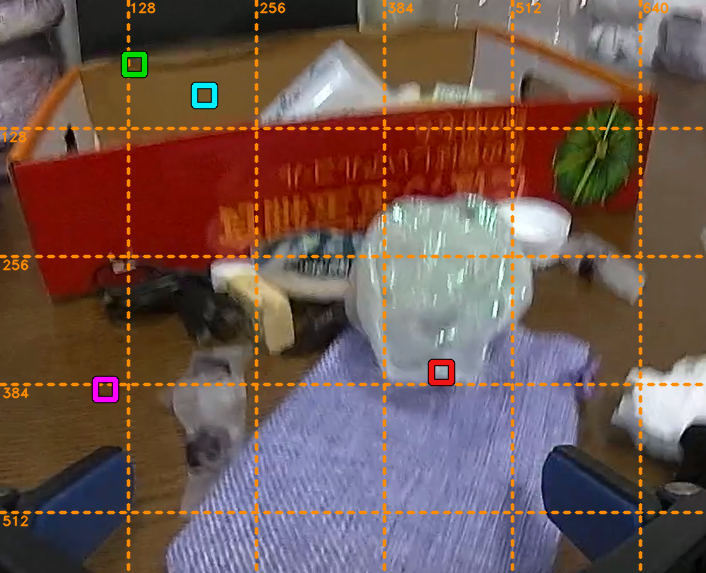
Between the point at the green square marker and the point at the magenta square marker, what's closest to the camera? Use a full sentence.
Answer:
The nearer to the camera, of the point at the green square marker and the point at the magenta square marker, is the point at the magenta square marker.
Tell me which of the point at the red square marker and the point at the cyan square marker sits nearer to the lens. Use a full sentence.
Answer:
Between the point at the red square marker and the point at the cyan square marker, the one closer to the camera is the point at the red square marker.
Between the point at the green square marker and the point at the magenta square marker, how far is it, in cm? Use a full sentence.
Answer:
The vector from the point at the magenta square marker to the point at the green square marker has a length of 30 centimeters.
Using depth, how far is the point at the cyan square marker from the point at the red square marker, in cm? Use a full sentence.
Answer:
Between the point at the cyan square marker and the point at the red square marker, the distance is 36 centimeters.
